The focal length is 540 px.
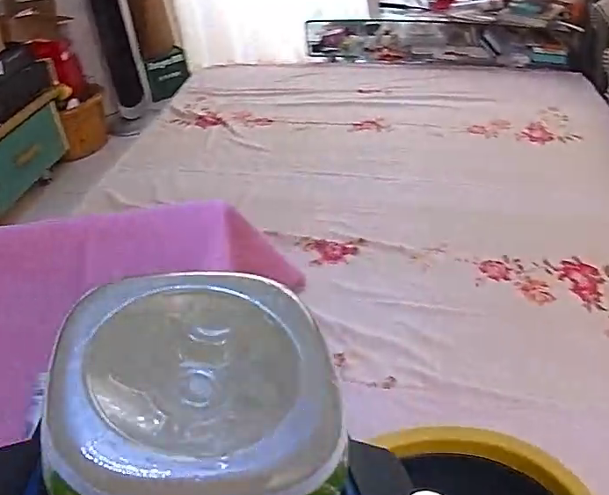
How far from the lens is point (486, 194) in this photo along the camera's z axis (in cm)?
138.9

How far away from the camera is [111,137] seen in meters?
2.308

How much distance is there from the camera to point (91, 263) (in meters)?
0.404

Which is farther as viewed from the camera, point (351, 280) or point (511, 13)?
point (511, 13)

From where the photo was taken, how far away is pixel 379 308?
108.6cm

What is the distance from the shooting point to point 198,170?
1621mm

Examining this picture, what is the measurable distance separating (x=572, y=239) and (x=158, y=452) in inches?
52.56

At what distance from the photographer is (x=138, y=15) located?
7.839 ft

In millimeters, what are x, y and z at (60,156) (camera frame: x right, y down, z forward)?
(-993, -385, 2046)

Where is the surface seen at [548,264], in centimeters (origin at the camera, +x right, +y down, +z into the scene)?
(56.6, 3.3, 115.3)

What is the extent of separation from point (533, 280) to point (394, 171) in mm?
542

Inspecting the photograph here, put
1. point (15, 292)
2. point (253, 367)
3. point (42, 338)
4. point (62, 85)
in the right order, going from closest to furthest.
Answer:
1. point (253, 367)
2. point (42, 338)
3. point (15, 292)
4. point (62, 85)

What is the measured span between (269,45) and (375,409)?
7.279 feet

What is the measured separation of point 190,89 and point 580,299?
178.1 cm

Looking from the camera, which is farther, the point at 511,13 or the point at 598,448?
the point at 511,13

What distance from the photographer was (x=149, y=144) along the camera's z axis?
181.9cm

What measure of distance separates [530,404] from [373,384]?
290 millimetres

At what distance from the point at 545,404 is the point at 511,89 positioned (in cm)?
143.7

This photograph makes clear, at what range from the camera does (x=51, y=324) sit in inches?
14.47

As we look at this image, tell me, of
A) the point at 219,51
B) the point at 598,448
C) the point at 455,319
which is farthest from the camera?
the point at 219,51

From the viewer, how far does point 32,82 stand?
190.7 centimetres

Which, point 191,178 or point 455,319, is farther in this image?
point 191,178

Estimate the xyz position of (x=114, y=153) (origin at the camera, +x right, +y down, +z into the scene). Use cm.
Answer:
(-79.6, -40.8, 217.5)
